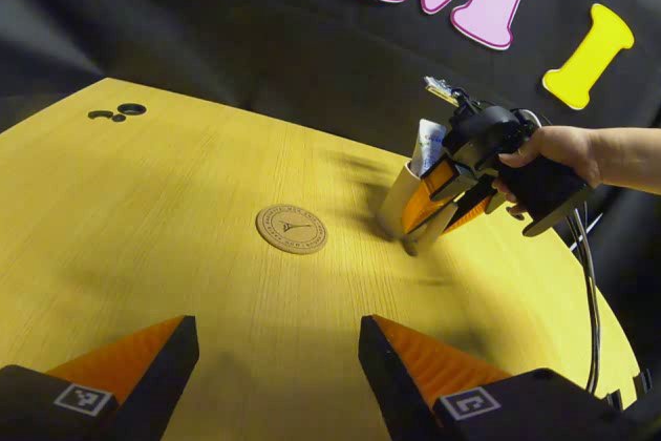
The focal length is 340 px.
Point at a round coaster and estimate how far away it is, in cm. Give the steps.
Location: (291, 228)
Endpoints: (258, 214), (324, 244)
Span in pixels = sqrt((324 - 258)^2 + (244 - 214)^2) = 72 px
True span ≈ 8.5 cm
Depth = focal length * true span / span in pixels = 340 * 8.5 / 72 = 40.1 cm
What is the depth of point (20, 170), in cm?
30.4
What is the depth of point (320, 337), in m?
0.254
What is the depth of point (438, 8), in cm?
47.4
